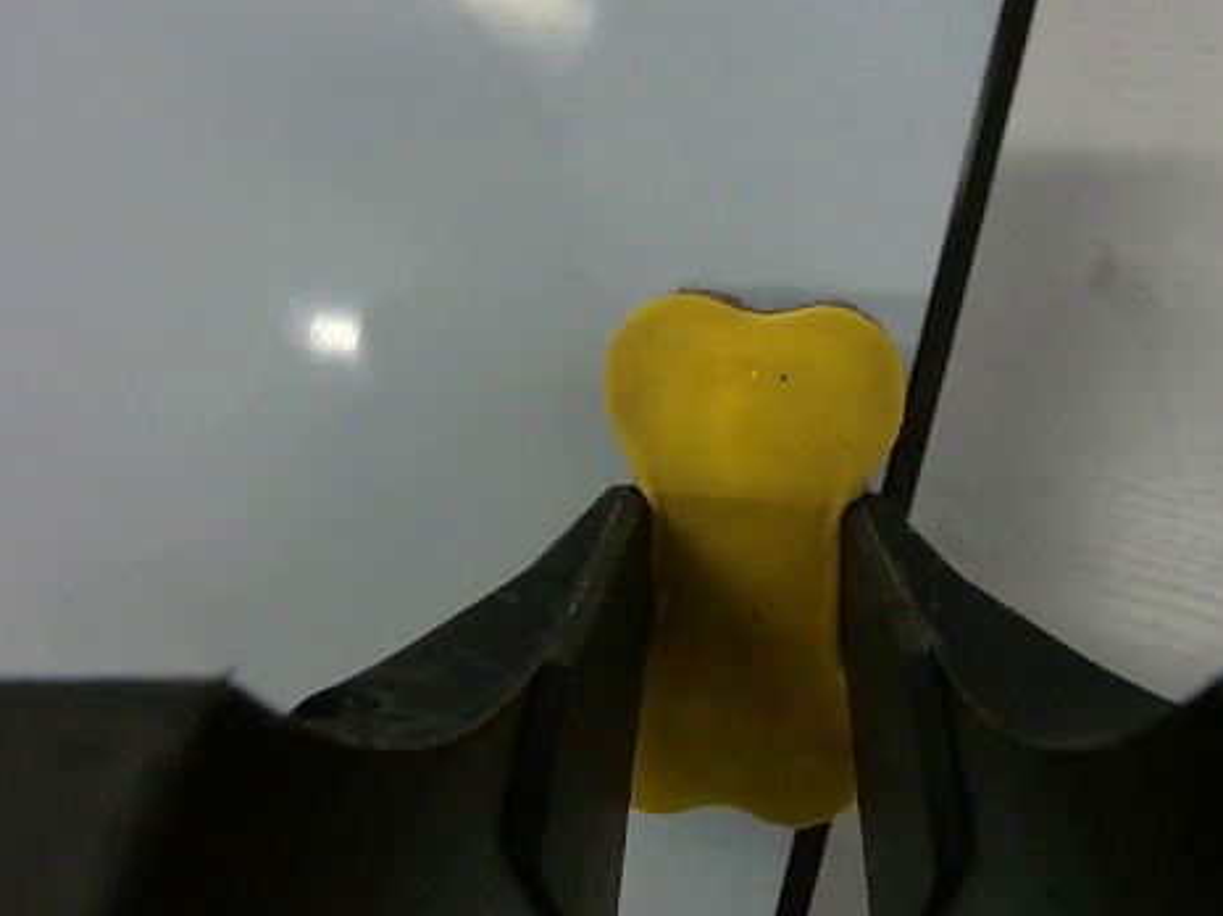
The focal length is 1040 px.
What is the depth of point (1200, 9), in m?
0.264
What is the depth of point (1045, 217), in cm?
26.7
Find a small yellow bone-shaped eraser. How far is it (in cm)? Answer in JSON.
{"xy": [756, 422], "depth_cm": 13.3}
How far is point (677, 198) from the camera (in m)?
0.148
